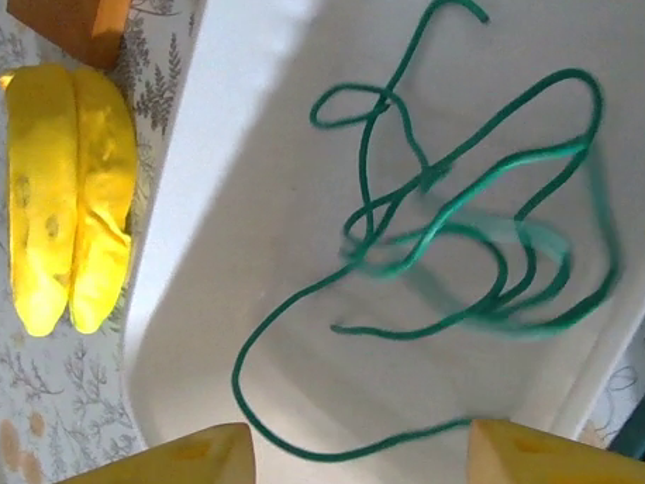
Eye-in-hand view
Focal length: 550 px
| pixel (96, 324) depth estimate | 13.3 inches. |
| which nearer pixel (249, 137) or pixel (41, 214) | Pixel (249, 137). |
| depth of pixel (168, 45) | 12.1 inches. |
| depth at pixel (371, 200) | 8.8 inches. |
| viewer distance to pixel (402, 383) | 8.5 inches. |
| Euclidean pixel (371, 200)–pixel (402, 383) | 2.9 inches. |
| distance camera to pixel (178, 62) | 11.9 inches. |
